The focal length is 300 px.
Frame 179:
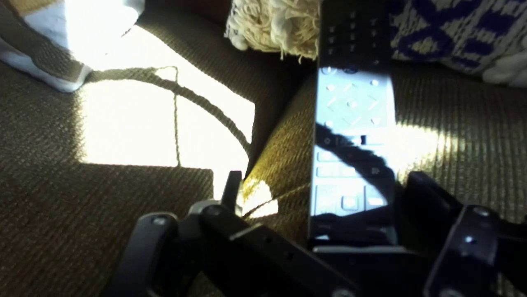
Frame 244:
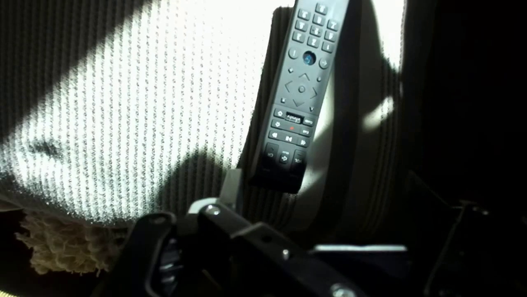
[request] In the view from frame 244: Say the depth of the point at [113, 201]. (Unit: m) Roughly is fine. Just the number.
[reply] 0.26
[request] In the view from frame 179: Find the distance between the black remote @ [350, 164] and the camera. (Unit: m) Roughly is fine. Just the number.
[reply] 0.16
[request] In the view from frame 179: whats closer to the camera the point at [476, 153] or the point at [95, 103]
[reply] point at [476, 153]
